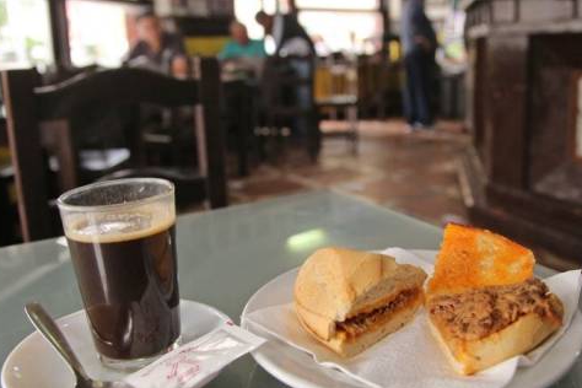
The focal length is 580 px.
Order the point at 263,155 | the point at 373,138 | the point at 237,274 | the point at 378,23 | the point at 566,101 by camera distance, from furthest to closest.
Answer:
the point at 378,23, the point at 373,138, the point at 263,155, the point at 566,101, the point at 237,274

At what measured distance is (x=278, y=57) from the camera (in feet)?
17.9

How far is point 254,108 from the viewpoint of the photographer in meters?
5.45

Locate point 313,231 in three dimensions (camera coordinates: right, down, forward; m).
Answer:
(0.04, 0.07, 1.03)

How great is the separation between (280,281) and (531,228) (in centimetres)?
256

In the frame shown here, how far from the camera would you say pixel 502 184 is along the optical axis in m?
3.17

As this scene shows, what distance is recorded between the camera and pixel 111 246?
0.62m

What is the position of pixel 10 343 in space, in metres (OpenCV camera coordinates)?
(-0.32, 0.17, 0.69)

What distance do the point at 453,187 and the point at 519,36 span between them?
5.52 ft

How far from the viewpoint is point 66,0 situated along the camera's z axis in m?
5.33

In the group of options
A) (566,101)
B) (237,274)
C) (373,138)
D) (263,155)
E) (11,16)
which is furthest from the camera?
(373,138)

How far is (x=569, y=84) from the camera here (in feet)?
8.92

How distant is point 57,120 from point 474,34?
10.0 feet

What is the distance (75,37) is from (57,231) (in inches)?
190

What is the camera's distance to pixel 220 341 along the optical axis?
573mm

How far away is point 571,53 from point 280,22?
12.8 feet

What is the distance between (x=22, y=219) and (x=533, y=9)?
8.08 ft

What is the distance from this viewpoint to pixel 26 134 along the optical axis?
4.07ft

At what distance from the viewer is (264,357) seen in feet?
1.77

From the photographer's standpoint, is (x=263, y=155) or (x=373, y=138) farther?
(x=373, y=138)

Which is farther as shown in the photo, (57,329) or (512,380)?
(57,329)

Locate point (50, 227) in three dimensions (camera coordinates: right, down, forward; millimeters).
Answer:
(-525, 73, 1291)

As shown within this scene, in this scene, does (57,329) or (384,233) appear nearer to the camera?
(57,329)
